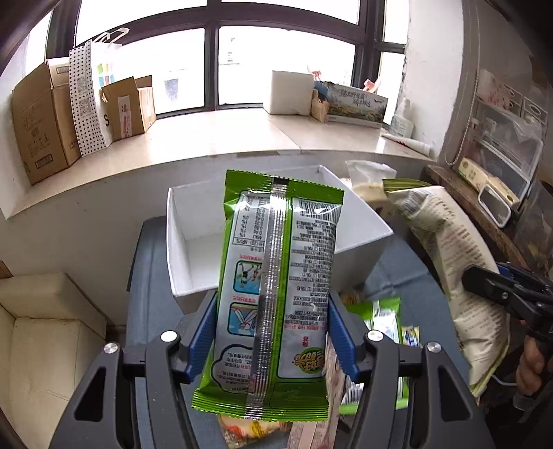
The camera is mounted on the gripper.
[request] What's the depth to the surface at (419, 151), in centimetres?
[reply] Roughly 57.8cm.
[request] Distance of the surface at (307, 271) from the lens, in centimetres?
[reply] Approximately 10.4cm.
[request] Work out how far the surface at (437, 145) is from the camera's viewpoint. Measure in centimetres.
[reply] 53.2cm, roughly.
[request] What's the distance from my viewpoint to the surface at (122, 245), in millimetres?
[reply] Looks like 455mm.
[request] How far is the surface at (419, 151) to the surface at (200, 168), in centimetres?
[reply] Best guess: 71.3cm.
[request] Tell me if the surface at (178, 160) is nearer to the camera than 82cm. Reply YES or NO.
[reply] YES
